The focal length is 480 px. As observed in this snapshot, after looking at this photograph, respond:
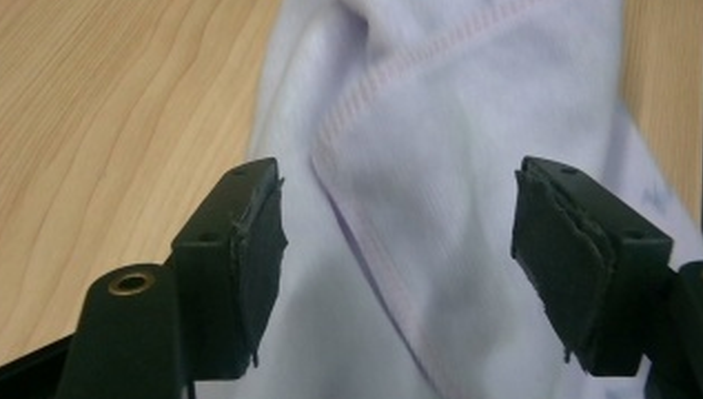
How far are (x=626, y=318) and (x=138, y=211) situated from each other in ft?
0.589

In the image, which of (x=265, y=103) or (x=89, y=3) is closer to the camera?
(x=265, y=103)

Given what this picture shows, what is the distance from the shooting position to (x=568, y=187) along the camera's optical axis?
87 mm

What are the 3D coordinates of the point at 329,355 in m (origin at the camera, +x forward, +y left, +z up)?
(0.161, 0.007, -0.052)

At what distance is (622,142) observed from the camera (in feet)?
0.620

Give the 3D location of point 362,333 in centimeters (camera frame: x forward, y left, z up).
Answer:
(16.5, -0.4, -4.6)

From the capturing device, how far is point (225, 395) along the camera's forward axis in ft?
0.520

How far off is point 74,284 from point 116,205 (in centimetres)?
3.5

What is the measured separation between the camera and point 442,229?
169 mm

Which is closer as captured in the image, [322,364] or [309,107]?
[322,364]

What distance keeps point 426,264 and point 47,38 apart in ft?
0.741

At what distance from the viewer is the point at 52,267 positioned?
188 millimetres

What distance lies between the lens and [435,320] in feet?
0.532

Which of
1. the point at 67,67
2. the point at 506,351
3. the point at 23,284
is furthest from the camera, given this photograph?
the point at 67,67

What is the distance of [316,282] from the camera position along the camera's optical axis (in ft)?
0.563

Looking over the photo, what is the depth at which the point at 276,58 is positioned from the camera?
8.94 inches

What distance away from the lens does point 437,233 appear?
16.9 centimetres

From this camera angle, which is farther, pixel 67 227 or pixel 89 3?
pixel 89 3

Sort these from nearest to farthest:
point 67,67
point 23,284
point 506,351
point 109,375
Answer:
point 109,375 < point 506,351 < point 23,284 < point 67,67

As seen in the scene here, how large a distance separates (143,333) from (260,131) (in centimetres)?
14.9

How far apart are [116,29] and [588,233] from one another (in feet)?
0.829

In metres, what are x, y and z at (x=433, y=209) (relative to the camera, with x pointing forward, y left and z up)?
(0.171, -0.029, -0.004)

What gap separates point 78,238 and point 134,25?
0.120 metres
